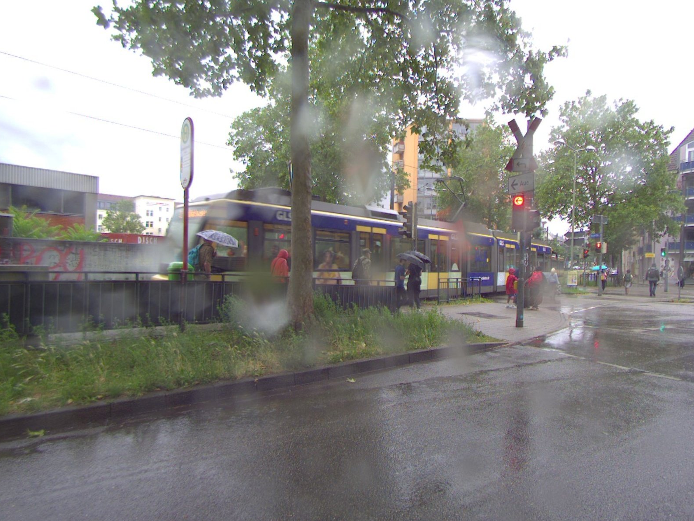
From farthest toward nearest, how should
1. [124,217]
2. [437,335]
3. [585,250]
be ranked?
[124,217] > [585,250] > [437,335]

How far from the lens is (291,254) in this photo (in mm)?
7041

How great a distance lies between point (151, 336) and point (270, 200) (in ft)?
20.0

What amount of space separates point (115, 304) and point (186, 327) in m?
1.19

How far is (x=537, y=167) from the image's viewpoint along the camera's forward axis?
10.3 meters

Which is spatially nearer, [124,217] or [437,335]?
[437,335]

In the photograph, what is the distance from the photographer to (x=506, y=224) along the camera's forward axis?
1077 cm

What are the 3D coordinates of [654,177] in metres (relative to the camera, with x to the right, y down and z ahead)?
(24.20, -6.24, 33.54)

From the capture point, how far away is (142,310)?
23.0 ft

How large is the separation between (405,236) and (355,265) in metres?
3.94

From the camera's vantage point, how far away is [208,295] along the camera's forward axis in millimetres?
7739

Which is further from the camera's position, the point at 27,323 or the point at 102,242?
the point at 102,242

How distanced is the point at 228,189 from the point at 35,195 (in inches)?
708

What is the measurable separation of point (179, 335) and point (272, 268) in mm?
3798

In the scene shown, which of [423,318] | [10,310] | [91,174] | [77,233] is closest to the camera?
[10,310]

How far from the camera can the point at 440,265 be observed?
17.8 m

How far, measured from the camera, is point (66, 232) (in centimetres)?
1648

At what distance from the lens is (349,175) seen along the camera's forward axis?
26595 mm

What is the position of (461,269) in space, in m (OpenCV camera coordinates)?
(5.10, 0.39, 19.03)

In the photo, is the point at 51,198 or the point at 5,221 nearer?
the point at 5,221

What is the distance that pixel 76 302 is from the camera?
6.36m

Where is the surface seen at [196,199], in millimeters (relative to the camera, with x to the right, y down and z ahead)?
(-3546, -1388, 10275)

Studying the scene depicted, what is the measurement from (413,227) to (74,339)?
1068 cm
